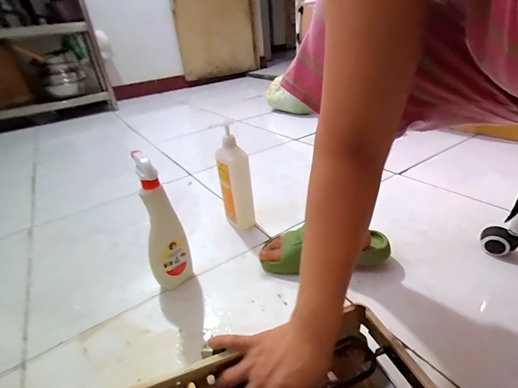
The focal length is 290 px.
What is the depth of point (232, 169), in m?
0.650
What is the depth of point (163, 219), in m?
0.501
